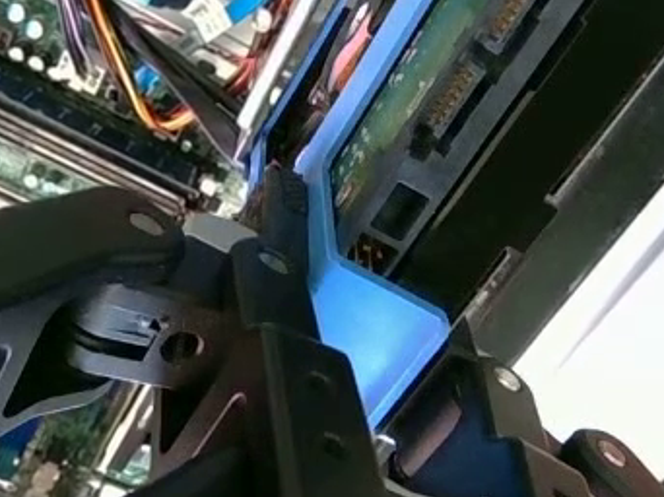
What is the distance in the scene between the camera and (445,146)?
0.131 metres

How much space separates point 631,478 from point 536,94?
0.061 metres

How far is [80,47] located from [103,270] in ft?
0.739

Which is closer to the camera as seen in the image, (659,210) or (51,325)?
(51,325)

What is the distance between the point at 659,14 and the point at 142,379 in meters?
0.094

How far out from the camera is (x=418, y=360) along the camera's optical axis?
13.0cm

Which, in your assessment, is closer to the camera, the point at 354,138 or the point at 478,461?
the point at 478,461

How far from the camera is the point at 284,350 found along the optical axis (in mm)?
91

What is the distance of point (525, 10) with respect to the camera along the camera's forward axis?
0.122 metres

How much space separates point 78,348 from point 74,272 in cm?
1.5

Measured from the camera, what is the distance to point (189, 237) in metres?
0.116

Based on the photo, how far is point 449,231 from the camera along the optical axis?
0.136 meters

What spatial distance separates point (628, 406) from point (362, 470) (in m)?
0.424

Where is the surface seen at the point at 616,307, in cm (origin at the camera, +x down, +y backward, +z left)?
(3.3, -42.8, -15.6)

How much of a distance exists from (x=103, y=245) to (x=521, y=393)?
0.069 metres

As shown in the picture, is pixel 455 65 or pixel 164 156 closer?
pixel 455 65

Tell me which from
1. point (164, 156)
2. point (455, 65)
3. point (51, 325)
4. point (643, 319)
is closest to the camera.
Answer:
point (51, 325)

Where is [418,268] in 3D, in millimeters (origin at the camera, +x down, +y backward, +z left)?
(4, -140, -15)

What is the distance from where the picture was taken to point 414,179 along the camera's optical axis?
0.134 m

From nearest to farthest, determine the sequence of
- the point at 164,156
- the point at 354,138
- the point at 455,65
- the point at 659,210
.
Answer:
the point at 455,65 → the point at 354,138 → the point at 164,156 → the point at 659,210

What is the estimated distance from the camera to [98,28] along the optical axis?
284 millimetres

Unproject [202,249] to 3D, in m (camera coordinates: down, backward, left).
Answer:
(0.000, -0.116, 0.020)

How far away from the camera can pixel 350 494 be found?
0.074 metres
